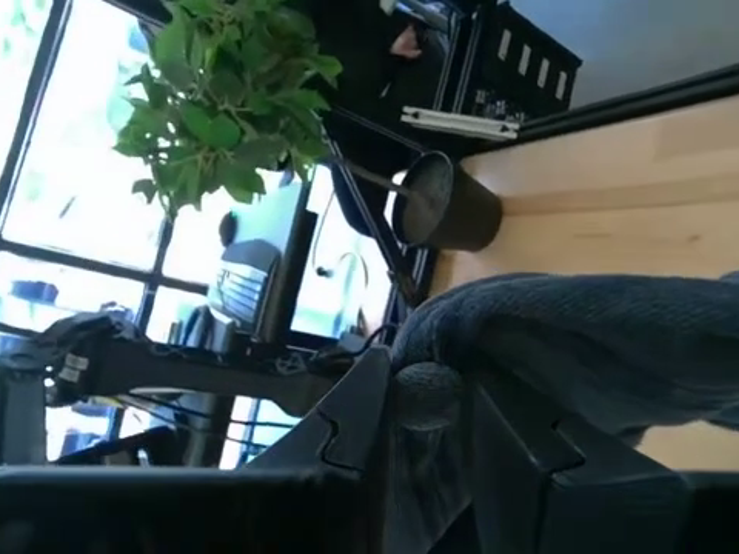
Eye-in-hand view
> Depth ordering question: the spot at pixel column 56, row 362 in front of the spot at pixel column 276, row 274 relative to the camera? Write 1 for yes and 0 for no.
1
> Depth ordering question: the spot at pixel column 220, row 405 in front of the spot at pixel column 34, row 186 relative to the camera? Write 1 for yes and 0 for no.
1
> Depth ordering question: the spot at pixel column 447, row 126 in front of the spot at pixel column 207, row 331 relative to the camera? Write 1 for yes and 0 for no.
1
> Please report the distance between the lens and the spot at pixel column 439, row 73. I need it in cm. Tell me briefly.
77.8 centimetres.
> How far from the spot at pixel column 276, row 274 is the spot at pixel column 439, row 73, in cm? Tell me briefly.
Somewhere around 54.1 centimetres.
> Distance from the spot at pixel column 207, row 331 to the spot at pixel column 447, row 126, in cm? Tell me briefly.
I'd say 70.8 centimetres.
